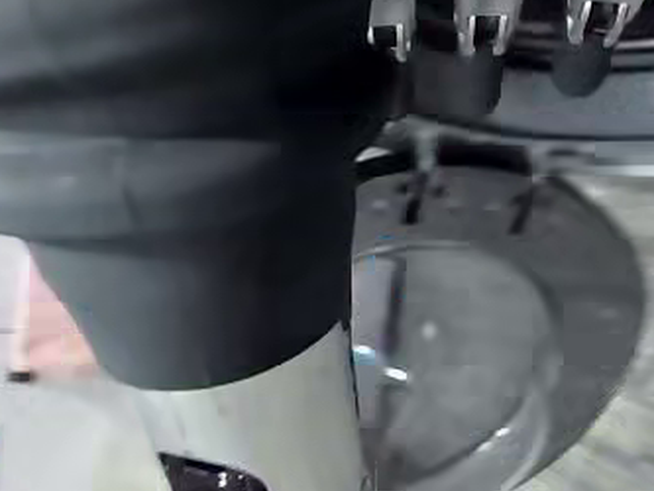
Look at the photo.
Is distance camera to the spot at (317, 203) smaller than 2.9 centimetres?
No.
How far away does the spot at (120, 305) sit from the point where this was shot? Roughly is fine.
Roughly 7 centimetres.
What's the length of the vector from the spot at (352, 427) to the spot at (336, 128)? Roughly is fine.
Roughly 5 centimetres.
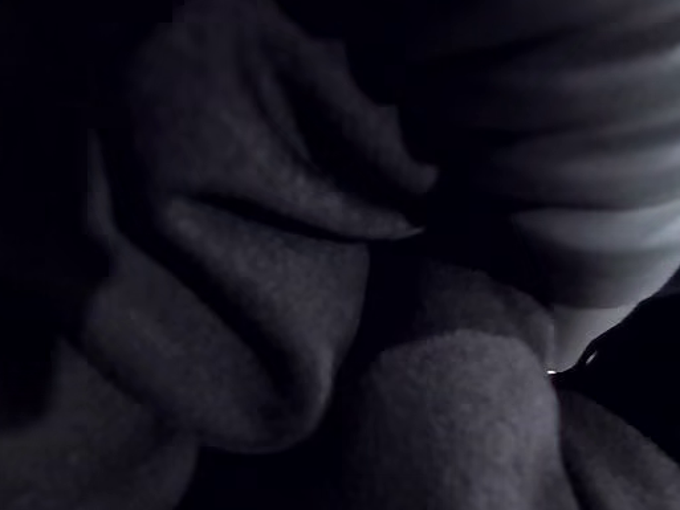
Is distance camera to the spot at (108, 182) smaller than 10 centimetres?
Yes.
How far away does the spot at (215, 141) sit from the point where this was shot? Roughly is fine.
Roughly 7 centimetres.
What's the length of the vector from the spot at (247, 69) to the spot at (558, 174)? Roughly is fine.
Roughly 5 centimetres.
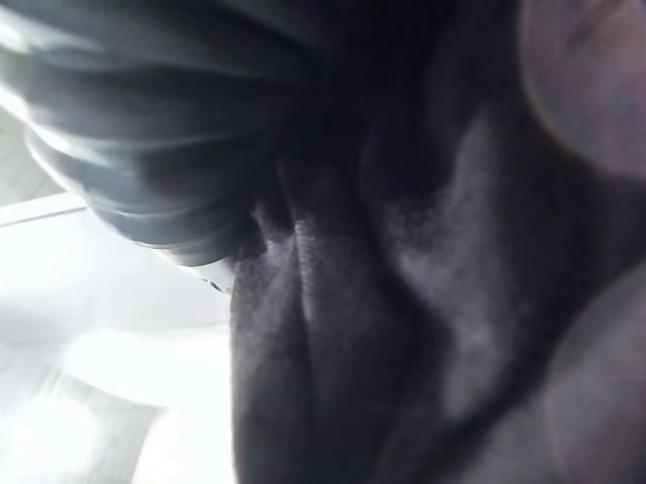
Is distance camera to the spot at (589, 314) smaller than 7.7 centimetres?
Yes.
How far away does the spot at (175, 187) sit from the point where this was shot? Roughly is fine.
Roughly 6 centimetres.
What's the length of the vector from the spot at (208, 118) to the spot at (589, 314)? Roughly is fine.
Roughly 7 centimetres.
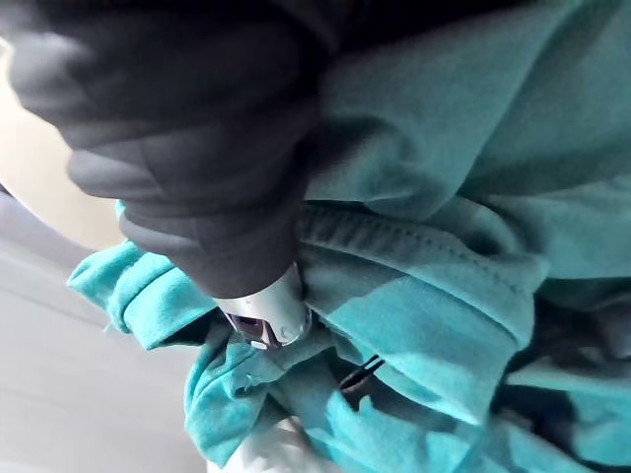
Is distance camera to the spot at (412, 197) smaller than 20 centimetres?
Yes.
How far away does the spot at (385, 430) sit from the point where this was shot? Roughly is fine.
Roughly 12 centimetres.
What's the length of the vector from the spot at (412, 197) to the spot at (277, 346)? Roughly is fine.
Roughly 6 centimetres.
